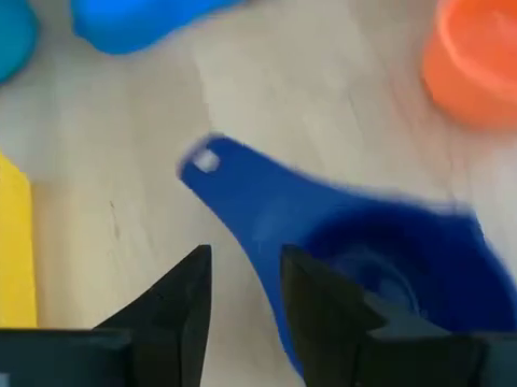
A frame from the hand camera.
Prompt: Distance from the jaw tips to the dark blue cup at (x=371, y=270) along the approach axis in millimetres? A rough figure will do.
Response: roughly 41 millimetres

Prompt: Left of the end effector or right of it, where's the dark blue cup at (x=371, y=270)?
Response: right

Prompt: Quick one: in the hand's frame, is the dark blue cup at (x=371, y=270) up or down from the tool line, and how far in millimetres? A rough figure will do.
Response: down: 30 millimetres

